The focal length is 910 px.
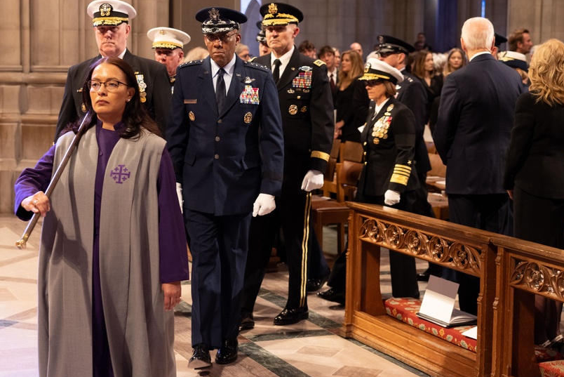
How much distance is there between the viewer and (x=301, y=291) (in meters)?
5.93

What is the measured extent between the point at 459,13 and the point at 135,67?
21789 mm

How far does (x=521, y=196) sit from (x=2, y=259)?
463 cm

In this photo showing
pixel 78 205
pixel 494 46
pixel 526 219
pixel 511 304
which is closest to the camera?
pixel 78 205

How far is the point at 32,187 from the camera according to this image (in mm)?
3397

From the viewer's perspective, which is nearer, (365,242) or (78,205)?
(78,205)

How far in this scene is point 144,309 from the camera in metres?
3.46

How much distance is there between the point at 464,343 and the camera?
189 inches

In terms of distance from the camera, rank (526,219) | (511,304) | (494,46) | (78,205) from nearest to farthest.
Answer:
(78,205) < (511,304) < (526,219) < (494,46)

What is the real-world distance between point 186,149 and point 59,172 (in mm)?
1725

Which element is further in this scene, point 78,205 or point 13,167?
point 13,167

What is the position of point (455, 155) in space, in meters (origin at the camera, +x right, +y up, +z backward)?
(1.08, 0.20, -5.65)

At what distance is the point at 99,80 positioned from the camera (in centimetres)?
349

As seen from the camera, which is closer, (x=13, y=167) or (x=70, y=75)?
(x=70, y=75)

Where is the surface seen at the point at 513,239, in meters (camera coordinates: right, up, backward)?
(1.10, -0.24, -4.33)

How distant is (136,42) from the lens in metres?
10.2

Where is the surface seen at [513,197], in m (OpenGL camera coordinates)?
(1.33, -0.05, -5.22)

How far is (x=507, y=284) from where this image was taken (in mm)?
4337

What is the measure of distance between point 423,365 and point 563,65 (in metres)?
1.82

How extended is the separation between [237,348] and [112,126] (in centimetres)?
198

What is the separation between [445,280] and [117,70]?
2448 mm

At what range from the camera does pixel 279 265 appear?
7790 mm

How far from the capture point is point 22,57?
10.2 m
